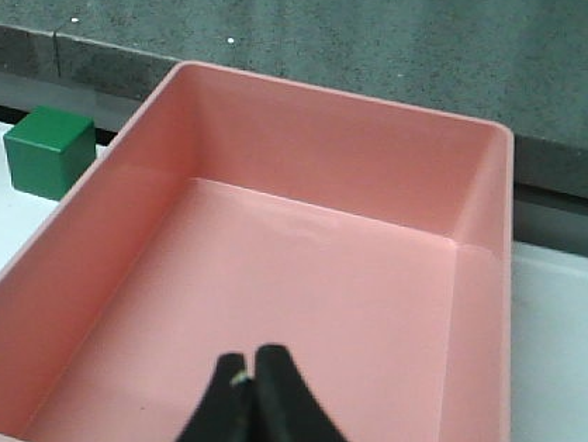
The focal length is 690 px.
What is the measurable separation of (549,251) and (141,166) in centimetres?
31.4

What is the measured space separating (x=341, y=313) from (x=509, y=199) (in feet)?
0.42

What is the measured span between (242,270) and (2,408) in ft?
0.62

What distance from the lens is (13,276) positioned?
328 millimetres

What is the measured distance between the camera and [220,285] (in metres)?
0.47

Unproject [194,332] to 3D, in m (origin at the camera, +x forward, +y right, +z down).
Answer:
(0.435, -0.063, 0.071)

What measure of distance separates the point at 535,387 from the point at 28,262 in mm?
310

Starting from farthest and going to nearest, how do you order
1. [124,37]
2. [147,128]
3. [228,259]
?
[124,37] > [228,259] > [147,128]

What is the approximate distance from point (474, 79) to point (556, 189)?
0.347 ft

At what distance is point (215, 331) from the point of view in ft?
1.44

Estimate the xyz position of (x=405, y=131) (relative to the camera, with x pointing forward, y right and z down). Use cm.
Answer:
(49.2, 7.8, -6.3)

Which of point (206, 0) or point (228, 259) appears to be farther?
point (206, 0)

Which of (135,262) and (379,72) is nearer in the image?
(135,262)

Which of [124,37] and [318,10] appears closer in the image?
[124,37]

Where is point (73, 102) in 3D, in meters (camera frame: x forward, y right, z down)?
(0.564, -0.183, -0.099)

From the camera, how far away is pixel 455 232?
0.53 metres

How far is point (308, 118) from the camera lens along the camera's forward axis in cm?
50.3

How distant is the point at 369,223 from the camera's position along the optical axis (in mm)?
539

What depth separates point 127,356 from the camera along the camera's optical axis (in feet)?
1.35

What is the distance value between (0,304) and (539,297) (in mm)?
360

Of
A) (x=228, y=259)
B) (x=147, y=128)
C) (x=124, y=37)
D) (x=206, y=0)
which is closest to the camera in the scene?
(x=147, y=128)

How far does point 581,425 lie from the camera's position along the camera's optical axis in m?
0.42

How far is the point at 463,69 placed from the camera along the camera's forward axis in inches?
21.95
